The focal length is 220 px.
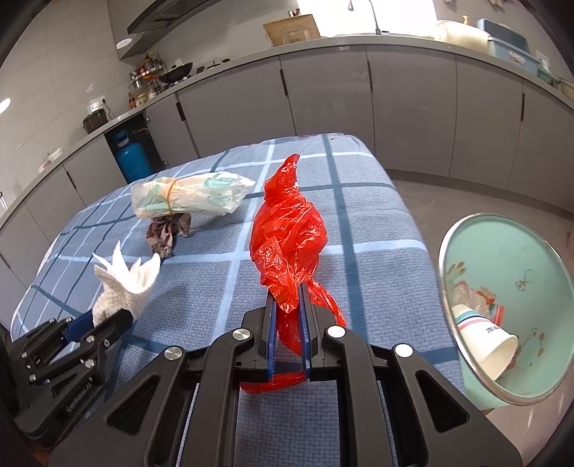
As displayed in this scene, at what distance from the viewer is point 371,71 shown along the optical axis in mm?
737

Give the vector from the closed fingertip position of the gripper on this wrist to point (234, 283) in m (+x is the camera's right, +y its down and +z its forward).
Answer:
(-0.045, 0.006, 0.062)

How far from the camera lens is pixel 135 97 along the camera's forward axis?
5.115 feet

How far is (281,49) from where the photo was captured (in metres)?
0.801

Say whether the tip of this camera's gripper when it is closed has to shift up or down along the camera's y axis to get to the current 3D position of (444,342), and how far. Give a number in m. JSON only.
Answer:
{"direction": "down", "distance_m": 0.036}

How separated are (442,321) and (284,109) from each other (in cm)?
119.3

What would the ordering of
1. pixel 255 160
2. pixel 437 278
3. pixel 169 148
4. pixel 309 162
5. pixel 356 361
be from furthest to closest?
pixel 169 148 > pixel 255 160 > pixel 309 162 > pixel 437 278 > pixel 356 361

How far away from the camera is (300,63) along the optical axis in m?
0.833

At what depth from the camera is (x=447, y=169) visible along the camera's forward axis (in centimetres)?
88.7

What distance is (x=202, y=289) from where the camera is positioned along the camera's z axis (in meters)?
0.194

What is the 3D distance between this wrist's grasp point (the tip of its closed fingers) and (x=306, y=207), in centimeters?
5.7

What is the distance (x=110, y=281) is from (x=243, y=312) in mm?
112

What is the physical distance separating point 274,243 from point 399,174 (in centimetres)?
116.5

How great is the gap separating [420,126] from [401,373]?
1.130 metres

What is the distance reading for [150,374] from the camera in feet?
0.166

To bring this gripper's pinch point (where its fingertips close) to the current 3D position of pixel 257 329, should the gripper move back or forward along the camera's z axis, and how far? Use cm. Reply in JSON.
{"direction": "back", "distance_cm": 4.7}

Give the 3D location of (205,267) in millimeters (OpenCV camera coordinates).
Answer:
(-80, 32, 213)

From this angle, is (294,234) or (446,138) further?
(446,138)

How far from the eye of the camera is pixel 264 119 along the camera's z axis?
1136mm

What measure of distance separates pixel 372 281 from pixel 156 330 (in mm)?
194

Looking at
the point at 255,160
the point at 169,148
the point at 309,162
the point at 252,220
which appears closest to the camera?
the point at 252,220

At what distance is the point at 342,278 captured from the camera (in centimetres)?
17.2

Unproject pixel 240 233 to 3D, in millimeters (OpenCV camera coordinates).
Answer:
(-48, -3, 241)

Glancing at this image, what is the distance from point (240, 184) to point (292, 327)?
183mm

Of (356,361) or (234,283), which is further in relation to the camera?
(234,283)

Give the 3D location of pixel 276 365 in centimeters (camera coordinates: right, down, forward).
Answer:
(-0.5, 8.7, 13.1)
